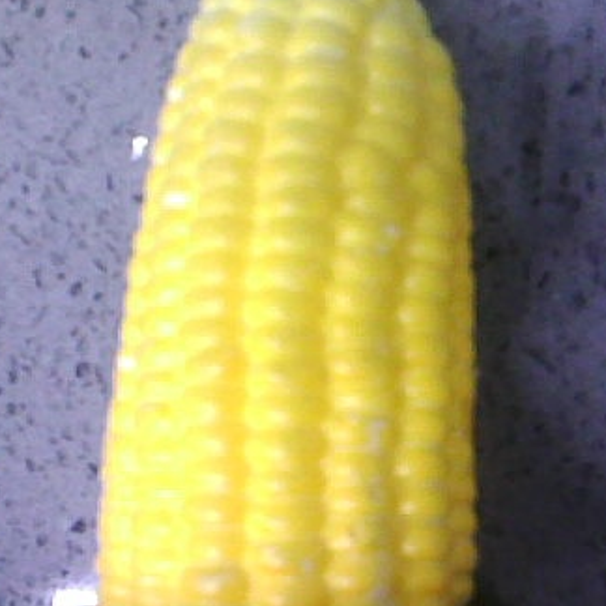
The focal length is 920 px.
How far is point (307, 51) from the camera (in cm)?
10.2
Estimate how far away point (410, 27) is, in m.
0.107
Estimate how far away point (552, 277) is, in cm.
13.5
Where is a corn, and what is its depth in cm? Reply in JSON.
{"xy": [288, 502], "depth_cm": 9.1}
